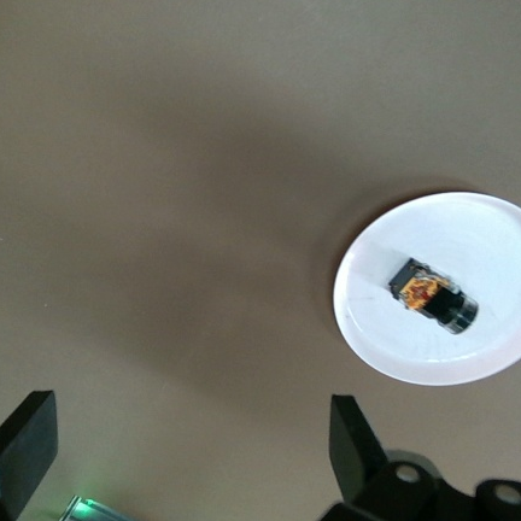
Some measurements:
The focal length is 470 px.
Query: What lateral correction lines the TCP up with the plate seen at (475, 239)? Tell me briefly.
Result: For the plate: 8.6 in right.
Query: Along the approach direction, how far is the plate past the fingertips? Tell me briefly.
Result: 8.9 in or so.
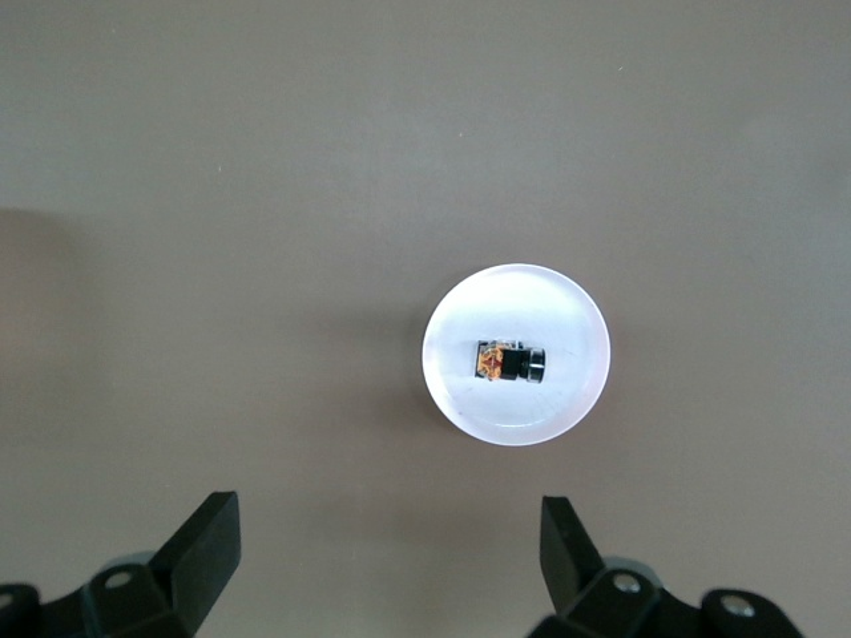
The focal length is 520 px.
Query: What lateral correction lines the TCP up with the plate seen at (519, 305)? Tell me briefly.
Result: For the plate: 4.1 in right.
Query: Along the approach direction, how far is the plate past the fingertips? Tell me briefly.
Result: 14.0 in or so.
